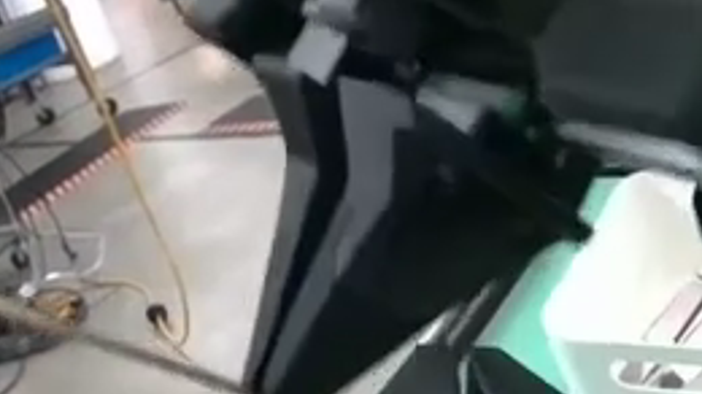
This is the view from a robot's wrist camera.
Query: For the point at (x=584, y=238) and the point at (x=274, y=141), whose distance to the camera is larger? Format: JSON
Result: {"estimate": "point at (x=274, y=141)"}
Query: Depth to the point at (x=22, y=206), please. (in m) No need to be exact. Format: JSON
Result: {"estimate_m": 4.0}
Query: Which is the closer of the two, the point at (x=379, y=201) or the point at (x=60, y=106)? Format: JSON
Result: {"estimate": "point at (x=379, y=201)"}
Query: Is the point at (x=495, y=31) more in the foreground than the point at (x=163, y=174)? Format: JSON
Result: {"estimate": true}
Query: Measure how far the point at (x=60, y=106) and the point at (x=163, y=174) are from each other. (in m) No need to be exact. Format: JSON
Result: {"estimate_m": 1.6}
